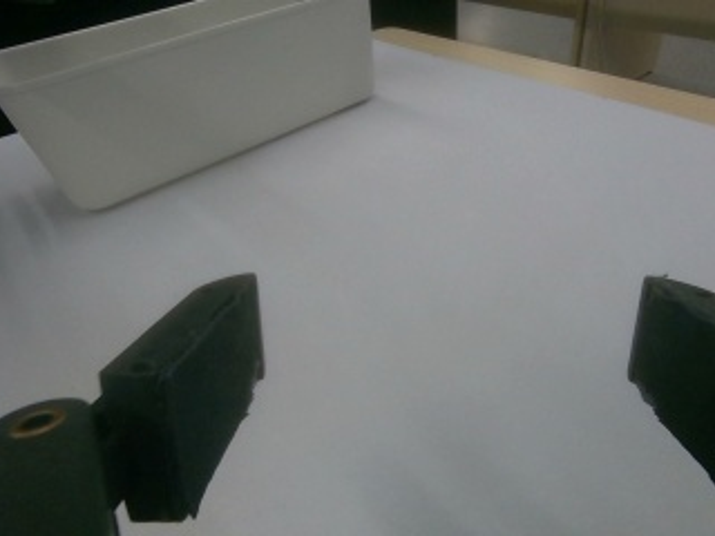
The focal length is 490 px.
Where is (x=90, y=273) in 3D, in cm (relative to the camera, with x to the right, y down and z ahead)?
(-16.1, 0.3, 31.0)

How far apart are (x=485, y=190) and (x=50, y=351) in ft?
0.87

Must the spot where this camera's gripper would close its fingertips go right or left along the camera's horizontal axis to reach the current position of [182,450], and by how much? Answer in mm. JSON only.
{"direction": "left", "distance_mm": 44}

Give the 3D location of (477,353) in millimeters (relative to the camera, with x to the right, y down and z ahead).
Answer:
(55, 39, 218)

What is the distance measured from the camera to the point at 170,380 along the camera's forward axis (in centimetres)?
6.7

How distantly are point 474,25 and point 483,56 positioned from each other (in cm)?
221.2

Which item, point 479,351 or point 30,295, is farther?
point 30,295

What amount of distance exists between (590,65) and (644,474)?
1.86 meters

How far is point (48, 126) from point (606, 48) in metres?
1.85

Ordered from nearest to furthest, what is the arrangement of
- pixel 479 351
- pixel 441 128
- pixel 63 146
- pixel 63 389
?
pixel 479 351, pixel 63 389, pixel 63 146, pixel 441 128

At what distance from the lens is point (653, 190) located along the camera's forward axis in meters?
0.28

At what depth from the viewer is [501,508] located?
0.17 meters

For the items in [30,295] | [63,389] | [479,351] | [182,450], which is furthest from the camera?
[30,295]

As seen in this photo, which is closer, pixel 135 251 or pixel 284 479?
pixel 284 479

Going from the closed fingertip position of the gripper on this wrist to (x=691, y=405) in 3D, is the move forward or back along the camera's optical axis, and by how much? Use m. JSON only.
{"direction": "back", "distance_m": 0.037}

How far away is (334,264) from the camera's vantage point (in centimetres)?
28.0

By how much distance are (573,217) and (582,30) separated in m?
1.66

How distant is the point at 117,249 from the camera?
32.5 centimetres

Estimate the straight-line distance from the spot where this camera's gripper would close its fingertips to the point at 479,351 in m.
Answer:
0.12

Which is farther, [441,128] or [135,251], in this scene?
[441,128]

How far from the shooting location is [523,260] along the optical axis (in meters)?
0.26

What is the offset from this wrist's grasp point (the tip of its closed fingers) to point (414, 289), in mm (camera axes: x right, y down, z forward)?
(12, 5, 144)

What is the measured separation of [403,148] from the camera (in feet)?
1.22

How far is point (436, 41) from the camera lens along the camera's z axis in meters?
0.58

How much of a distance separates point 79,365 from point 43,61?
0.26 meters

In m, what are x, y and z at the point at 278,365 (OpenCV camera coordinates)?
(-0.036, 0.046, 0.233)

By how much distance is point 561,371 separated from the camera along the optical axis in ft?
0.67
